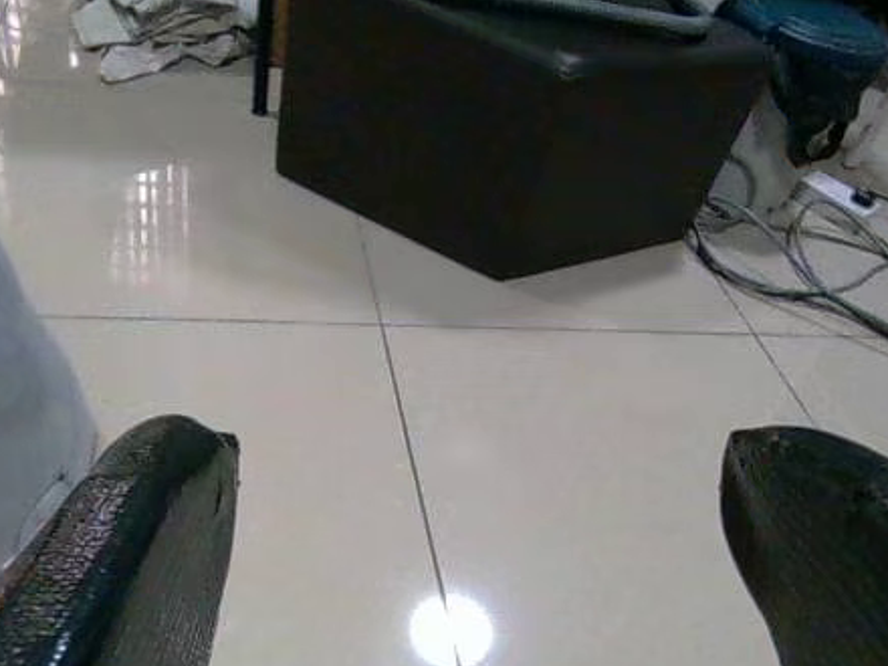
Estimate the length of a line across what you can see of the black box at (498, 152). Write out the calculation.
Actual size: about 31.5 cm
Opposite edges: (472, 270), (532, 8)
Size in the image = sqrt((532 - 472)^2 + (270 - 8)^2) = 269 px
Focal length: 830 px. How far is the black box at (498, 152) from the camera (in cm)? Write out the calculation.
Distance from the camera = focal length * actual size / size in the image = 830 * 31.5 / 269 = 97.2 cm
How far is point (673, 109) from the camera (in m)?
1.00
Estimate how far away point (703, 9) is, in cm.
100.6
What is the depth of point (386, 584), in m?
0.75
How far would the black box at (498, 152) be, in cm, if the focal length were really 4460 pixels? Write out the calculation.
Distance from the camera = focal length * actual size / size in the image = 4460 * 31.5 / 269 = 522.3 cm
